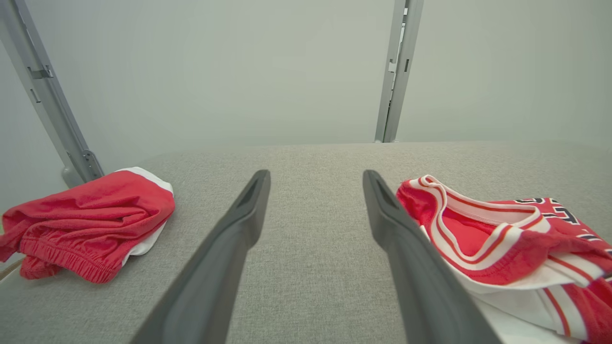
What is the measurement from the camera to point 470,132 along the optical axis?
0.800 metres

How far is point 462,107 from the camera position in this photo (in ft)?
2.476

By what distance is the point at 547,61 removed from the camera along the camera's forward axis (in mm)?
688

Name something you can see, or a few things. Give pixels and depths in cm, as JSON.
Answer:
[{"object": "garment", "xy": [507, 244], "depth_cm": 16.6}]

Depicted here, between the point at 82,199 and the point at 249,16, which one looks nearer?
the point at 82,199

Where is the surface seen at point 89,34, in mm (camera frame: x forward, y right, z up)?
(596, -583, 352)

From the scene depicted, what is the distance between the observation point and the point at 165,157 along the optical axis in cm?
45.4

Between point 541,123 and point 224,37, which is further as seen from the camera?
point 541,123

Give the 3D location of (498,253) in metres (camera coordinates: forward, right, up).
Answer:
(0.172, 0.147, -0.068)

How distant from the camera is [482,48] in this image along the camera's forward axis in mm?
666

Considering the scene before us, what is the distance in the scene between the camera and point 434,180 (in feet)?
0.757

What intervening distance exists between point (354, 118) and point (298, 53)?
26.5cm

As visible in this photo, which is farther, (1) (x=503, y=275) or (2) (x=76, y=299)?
(2) (x=76, y=299)

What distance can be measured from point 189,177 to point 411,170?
358 mm

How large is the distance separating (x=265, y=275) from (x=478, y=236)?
8.54 inches

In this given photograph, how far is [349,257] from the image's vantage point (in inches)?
9.30

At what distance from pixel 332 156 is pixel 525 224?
27.6 cm

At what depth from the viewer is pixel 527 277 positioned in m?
0.157
